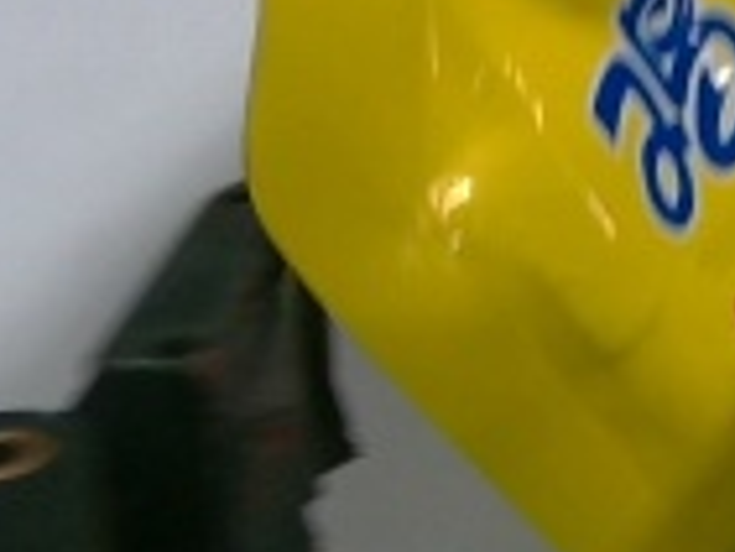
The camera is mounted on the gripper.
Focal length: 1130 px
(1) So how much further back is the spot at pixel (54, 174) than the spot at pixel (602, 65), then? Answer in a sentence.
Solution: Compared with the spot at pixel (602, 65), the spot at pixel (54, 174) is farther from the lens by 139mm.
